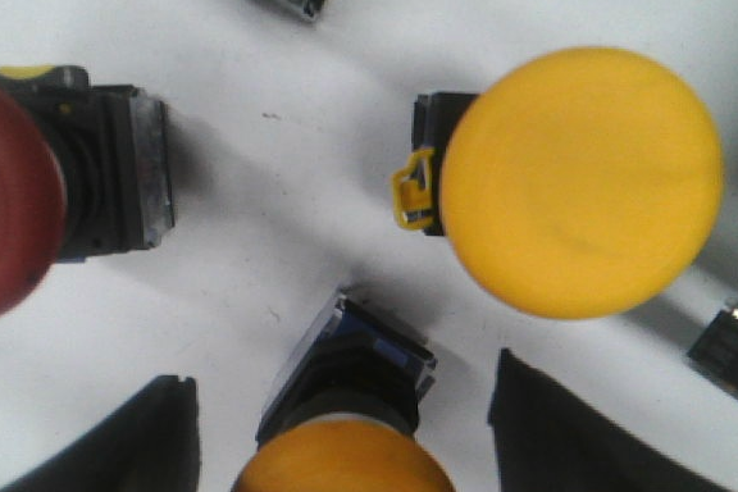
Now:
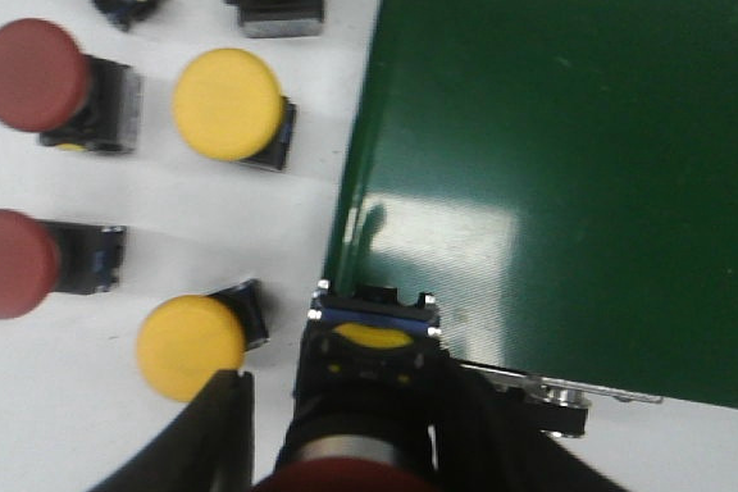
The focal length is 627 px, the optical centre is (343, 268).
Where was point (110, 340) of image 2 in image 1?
[258, 116]
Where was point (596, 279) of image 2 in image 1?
out of view
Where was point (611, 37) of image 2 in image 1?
out of view
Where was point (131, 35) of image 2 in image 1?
out of view
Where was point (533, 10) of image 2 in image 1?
out of view
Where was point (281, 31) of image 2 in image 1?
out of view
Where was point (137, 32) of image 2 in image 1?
out of view
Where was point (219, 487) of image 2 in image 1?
on the gripper
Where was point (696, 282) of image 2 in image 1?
out of view
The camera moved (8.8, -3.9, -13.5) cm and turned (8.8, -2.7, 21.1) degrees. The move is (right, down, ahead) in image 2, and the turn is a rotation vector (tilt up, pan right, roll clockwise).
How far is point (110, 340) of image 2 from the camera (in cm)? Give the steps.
Same point in image 1: (258, 116)
Lens distortion: small
Corrected for the turn = (258, 116) rotated by (-8.8, 2.7, -21.1) degrees = (258, 248)
Parallax in x = 258 - 110 = 148 px
Pixels from centre = 258 - 343 = -85 px
Depth = (focal length * move right - pixels from centre * move ahead) / parallax = (627 * 8.8 - (-85) * (-13.5)) / 148 = (5517.6 - 1147.5) / 148 = 4370.1 / 148 = 29.5 cm
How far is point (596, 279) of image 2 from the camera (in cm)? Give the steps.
Same point in image 1: out of view, so can't triangulate
Estimated depth: about 22.4 cm
